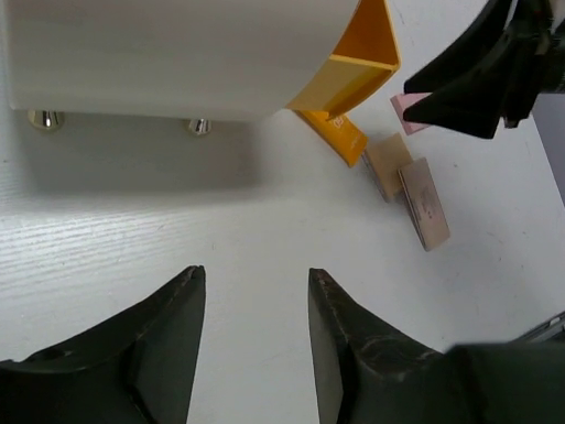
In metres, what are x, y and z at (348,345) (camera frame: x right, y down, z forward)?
(0.012, 0.025, 0.080)

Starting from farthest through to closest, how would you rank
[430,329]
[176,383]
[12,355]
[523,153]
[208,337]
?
[523,153] > [430,329] > [208,337] > [12,355] > [176,383]

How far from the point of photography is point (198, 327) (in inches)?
5.34

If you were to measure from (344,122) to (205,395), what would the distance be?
0.31 meters

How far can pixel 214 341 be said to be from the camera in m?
0.36

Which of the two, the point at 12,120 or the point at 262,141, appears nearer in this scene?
the point at 12,120

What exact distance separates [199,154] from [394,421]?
364 millimetres

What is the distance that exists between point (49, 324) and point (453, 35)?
68.0 cm

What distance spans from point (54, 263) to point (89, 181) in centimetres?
7.0

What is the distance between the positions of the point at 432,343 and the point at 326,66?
1.164 ft

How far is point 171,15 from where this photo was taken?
0.20 metres

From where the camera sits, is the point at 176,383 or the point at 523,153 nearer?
the point at 176,383

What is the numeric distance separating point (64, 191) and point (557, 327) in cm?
66.9

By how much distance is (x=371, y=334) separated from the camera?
86 mm

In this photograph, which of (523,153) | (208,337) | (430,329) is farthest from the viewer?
(523,153)

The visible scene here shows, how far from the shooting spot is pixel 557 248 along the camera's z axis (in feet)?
2.28

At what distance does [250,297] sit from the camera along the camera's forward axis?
386mm

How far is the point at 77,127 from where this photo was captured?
1.128 feet

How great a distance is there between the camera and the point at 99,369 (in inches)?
2.37

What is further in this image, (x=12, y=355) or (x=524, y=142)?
(x=524, y=142)

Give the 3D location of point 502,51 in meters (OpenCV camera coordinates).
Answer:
(0.160, -0.117, 0.322)

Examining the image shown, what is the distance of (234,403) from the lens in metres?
0.35

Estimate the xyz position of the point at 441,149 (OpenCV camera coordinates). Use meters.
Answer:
(0.215, -0.085, 0.594)
